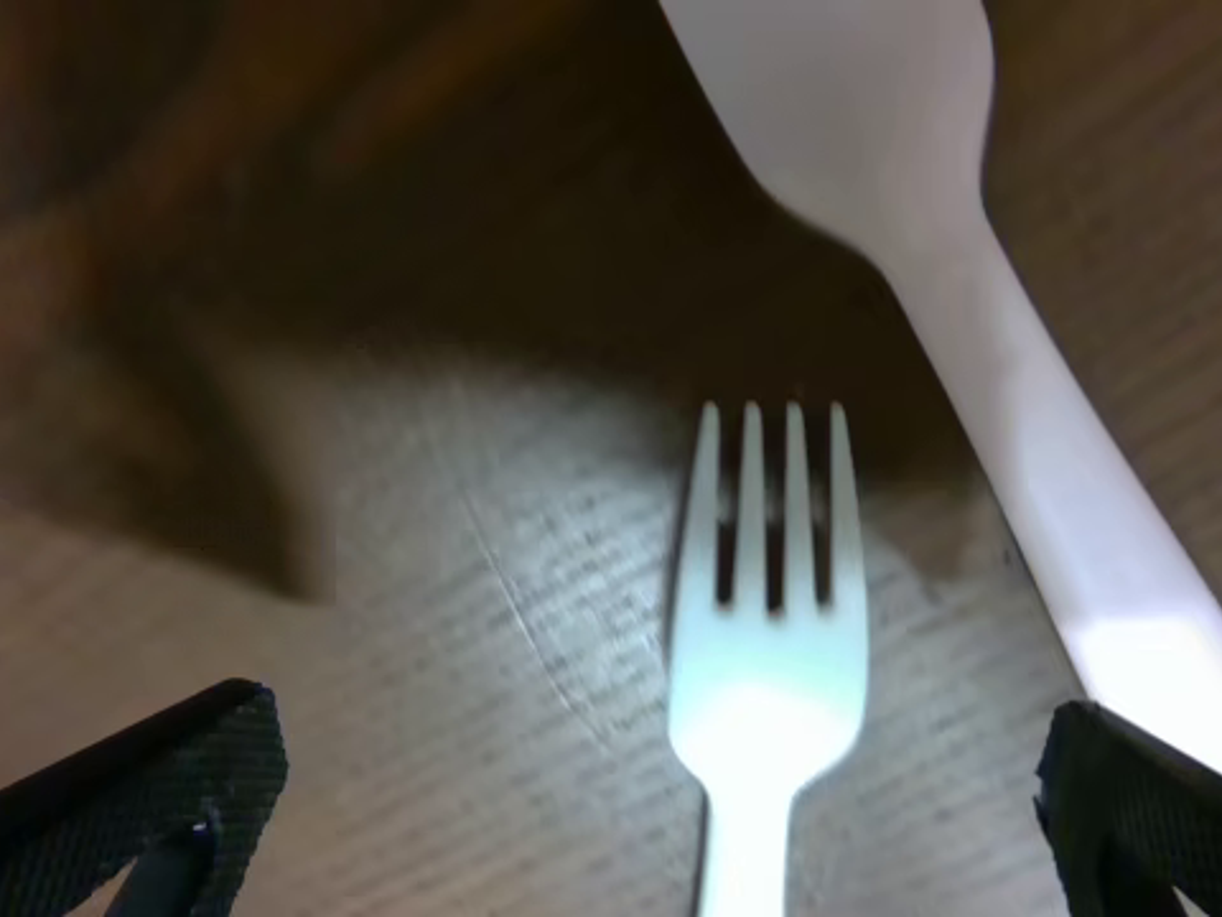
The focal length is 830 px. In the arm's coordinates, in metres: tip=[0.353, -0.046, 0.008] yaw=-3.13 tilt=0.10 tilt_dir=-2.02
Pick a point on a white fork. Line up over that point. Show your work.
White fork: pixel (767, 704)
Going straight down, the gripper lands at: (647, 652)
Gap right in the image: about 0.016 m
Gap up in the image: about -0.004 m
Image right, in the arm's axes = (cos(yaw), sin(yaw)) = (cos(-3.13), sin(-3.13)) = (-1.000, -0.012)
Image up, in the arm's axes = (-sin(yaw), cos(yaw)) = (0.012, -1.000)
Move = gap right * image right + gap up * image up = 0.016 * (-1.000, -0.012) + (-0.004) * (0.012, -1.000) = (-0.016, 0.004) m
Target = tip + move = (0.353, -0.046) + (-0.016, 0.004) = (0.337, -0.042) m
Length of the move = sqrt((-0.016)^2 + 0.004^2) = 0.016 m
Lined up before moving (within 0.02 m)? 0.016 < 0.02, so yes
